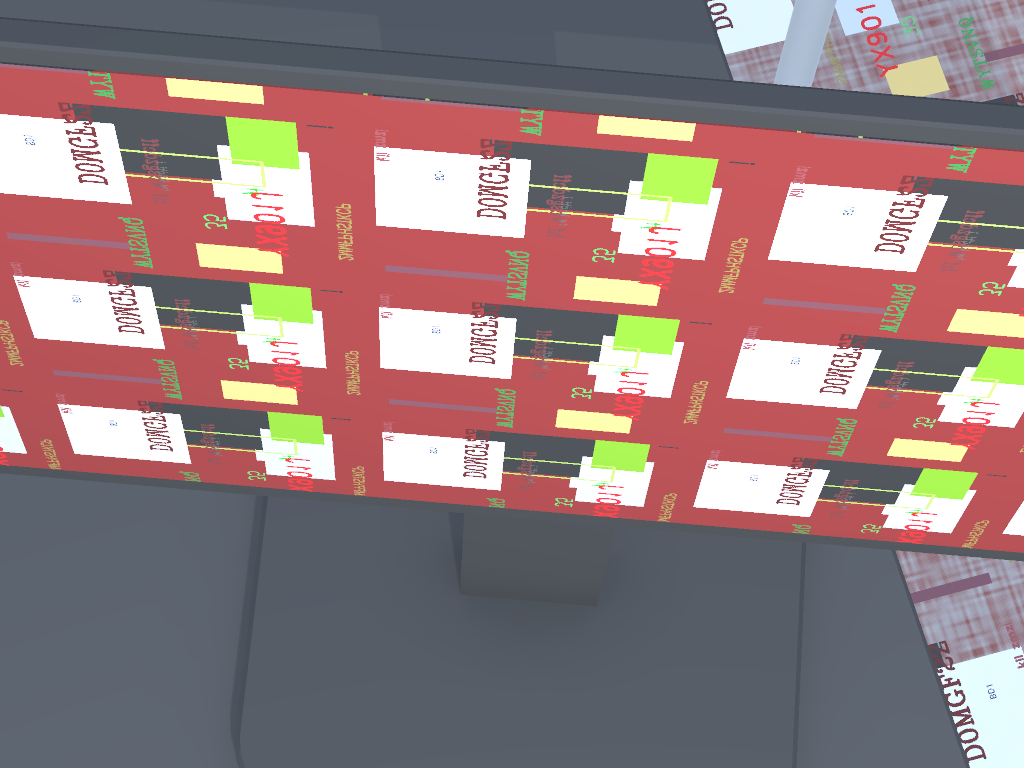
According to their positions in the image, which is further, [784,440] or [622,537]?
[622,537]

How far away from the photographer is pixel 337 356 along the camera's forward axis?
0.84 metres

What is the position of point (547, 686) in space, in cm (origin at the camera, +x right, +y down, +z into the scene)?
(1.4, 11.9, 108.5)

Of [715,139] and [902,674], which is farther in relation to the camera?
[902,674]

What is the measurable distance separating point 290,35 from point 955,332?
489 millimetres

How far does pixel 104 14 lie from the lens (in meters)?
1.20

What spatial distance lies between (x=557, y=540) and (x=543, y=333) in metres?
0.23

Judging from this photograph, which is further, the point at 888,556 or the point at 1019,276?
the point at 888,556

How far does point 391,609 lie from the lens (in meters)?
1.09

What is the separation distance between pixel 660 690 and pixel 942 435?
0.858 ft

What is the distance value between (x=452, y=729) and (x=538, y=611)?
59 mm

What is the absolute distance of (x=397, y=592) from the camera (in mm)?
1097

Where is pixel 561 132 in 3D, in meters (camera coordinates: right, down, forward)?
(0.012, -0.062, 0.683)

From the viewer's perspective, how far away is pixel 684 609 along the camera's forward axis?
109.8 centimetres

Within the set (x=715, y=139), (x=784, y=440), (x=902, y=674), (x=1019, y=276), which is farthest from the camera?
(x=902, y=674)

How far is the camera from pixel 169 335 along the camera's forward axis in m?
0.83

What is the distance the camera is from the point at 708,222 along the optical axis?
2.379 feet

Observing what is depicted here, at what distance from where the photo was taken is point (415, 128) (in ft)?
2.25

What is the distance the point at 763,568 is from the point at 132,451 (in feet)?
0.95

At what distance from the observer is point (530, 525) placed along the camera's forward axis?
3.307 feet

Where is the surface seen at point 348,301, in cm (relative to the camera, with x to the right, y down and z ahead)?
(-4.7, -2.4, 79.6)

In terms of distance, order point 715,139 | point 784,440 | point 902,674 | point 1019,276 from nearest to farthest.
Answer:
point 715,139 → point 1019,276 → point 784,440 → point 902,674

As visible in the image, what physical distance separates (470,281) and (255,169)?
84mm
